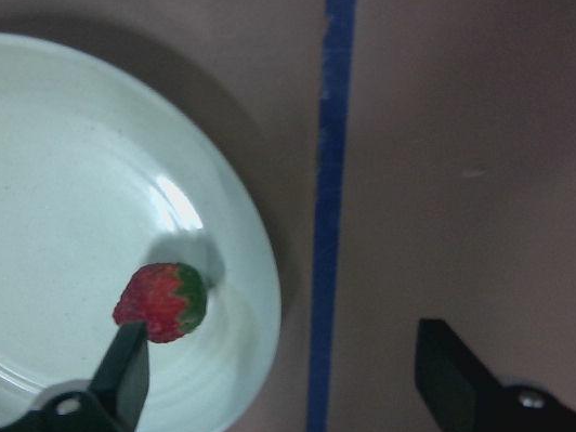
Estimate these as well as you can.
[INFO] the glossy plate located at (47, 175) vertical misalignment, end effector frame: Up: 4.5cm.
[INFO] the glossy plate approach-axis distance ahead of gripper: 5.3cm.
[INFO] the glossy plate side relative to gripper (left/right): Left.
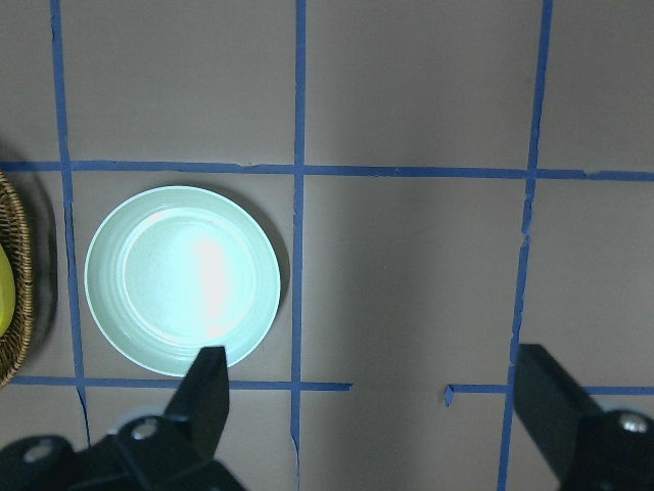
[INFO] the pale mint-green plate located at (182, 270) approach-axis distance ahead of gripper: 33.4cm.
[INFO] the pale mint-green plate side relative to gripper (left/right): Left.
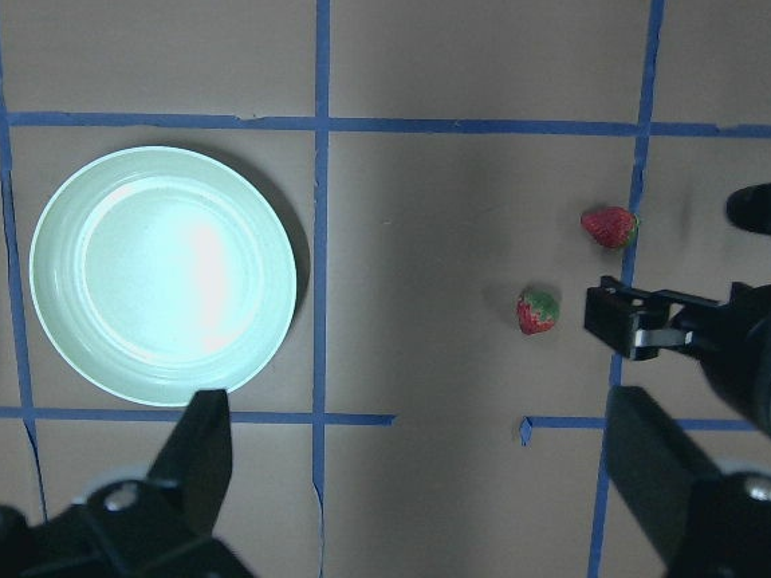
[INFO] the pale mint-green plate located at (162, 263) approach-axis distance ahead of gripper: 32.0cm.
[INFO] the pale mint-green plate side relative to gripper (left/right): Left.
